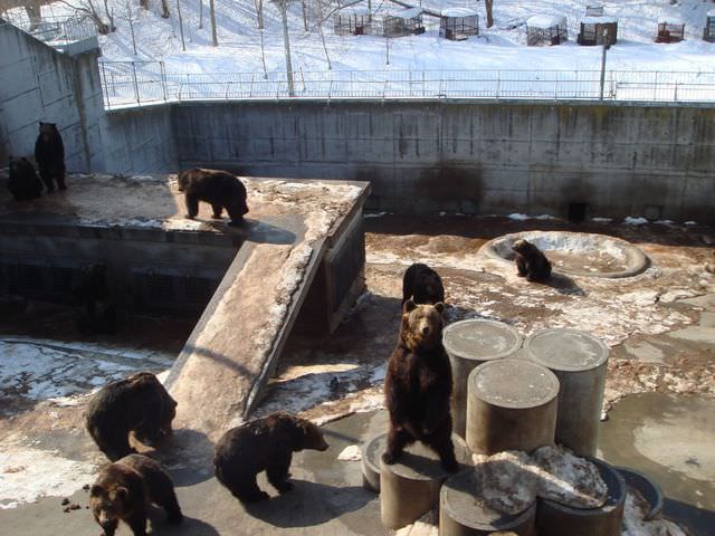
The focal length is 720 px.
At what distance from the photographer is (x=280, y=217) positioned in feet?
44.1

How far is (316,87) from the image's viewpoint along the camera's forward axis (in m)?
30.5

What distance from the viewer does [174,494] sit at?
724 centimetres

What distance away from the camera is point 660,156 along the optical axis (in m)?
19.9

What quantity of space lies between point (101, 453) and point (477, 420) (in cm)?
483

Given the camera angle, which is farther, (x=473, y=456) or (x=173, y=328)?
(x=173, y=328)

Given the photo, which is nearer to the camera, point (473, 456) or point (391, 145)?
point (473, 456)

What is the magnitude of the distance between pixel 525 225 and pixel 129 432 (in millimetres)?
15018

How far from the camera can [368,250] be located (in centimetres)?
1925

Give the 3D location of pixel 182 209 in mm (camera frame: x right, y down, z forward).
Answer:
(-3378, -1133, 13836)

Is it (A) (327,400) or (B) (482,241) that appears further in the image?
(B) (482,241)

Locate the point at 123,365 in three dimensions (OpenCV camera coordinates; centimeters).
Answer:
(-386, 161, 1180)

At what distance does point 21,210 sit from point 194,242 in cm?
392

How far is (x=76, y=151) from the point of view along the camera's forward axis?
731 inches

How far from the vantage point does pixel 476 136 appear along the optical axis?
21.3 metres

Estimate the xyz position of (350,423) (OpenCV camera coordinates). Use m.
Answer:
(-0.10, 2.05, 9.43)

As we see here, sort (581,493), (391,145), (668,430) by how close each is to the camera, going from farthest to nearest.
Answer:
(391,145) > (668,430) > (581,493)

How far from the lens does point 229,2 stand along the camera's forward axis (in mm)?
47000

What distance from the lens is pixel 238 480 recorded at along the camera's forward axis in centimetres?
732

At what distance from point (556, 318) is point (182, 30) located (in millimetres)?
36086

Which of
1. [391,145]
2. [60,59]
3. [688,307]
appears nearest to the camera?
[688,307]

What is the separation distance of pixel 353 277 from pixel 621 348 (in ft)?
17.2

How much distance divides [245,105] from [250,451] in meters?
17.2
